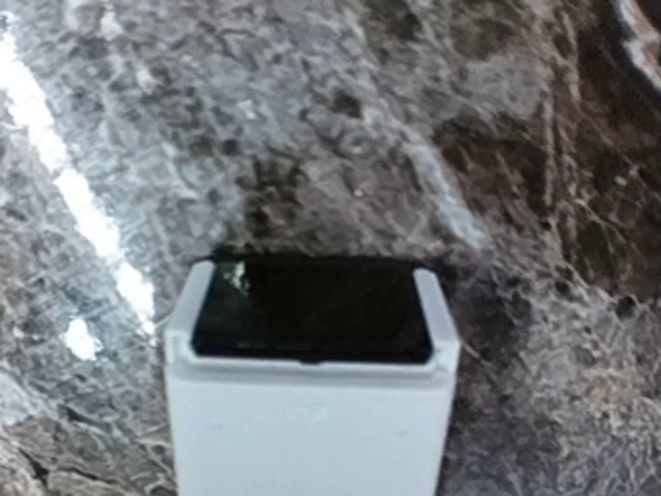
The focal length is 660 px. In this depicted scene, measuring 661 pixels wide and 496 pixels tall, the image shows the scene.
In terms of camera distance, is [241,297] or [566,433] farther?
[566,433]

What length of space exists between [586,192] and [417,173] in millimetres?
23

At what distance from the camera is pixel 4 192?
8.1cm

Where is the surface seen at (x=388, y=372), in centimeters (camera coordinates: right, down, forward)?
(0.6, 1.2, 6.3)

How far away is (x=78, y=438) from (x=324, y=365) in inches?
2.10

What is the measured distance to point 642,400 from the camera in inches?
3.69

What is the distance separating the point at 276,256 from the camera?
0.278 ft

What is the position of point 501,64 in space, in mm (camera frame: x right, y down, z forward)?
(20, -22, 76)

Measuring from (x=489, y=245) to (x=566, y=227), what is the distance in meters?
0.011

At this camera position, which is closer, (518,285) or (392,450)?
(392,450)

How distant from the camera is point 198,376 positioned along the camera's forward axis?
62 millimetres

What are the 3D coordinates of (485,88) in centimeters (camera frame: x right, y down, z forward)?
(1.9, -1.9, 7.7)

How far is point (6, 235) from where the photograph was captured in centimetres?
8.3

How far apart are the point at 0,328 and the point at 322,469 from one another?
5.4cm

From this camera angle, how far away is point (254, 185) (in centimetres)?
8.1

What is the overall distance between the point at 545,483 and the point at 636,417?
18 millimetres

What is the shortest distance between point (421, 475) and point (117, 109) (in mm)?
55

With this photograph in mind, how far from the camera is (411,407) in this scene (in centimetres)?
6.3

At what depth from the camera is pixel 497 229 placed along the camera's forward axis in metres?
0.084

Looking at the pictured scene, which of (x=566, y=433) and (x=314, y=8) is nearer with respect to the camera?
(x=314, y=8)

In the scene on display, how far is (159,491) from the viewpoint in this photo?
0.099 meters
